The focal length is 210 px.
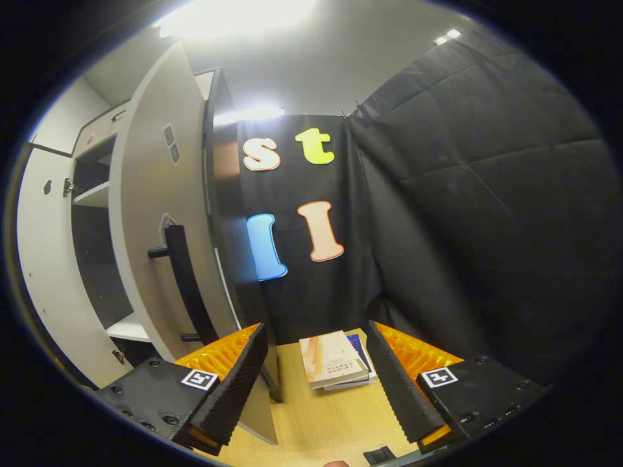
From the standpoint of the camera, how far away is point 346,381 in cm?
46.0

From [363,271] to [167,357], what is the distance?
996 millimetres

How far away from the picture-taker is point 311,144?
1059 mm

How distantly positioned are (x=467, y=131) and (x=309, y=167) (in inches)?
30.61

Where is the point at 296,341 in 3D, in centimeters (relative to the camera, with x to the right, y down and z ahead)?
(-7.4, 59.4, 86.8)

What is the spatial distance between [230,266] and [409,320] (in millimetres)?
911

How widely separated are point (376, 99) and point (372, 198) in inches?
24.57

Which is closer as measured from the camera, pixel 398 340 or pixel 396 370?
pixel 396 370

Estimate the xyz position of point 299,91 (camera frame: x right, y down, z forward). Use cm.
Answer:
(-7.9, -106.1, 104.5)

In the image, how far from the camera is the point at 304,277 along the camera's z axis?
0.910m

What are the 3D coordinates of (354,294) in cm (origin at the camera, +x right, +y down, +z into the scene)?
(22.3, 35.7, 99.6)

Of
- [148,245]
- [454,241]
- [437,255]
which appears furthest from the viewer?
[437,255]

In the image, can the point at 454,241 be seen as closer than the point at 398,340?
No

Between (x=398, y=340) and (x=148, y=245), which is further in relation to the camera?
(x=148, y=245)

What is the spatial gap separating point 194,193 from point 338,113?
1.288 m

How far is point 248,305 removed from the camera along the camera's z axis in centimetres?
43.8

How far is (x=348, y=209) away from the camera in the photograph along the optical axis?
105.6 cm

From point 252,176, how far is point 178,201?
74.1 centimetres

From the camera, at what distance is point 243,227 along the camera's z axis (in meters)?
0.591

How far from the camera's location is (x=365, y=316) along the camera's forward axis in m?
1.005

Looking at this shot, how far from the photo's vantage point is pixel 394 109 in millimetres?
732

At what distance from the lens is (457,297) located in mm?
612

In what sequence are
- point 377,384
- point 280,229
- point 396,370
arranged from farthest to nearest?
point 280,229 > point 377,384 > point 396,370
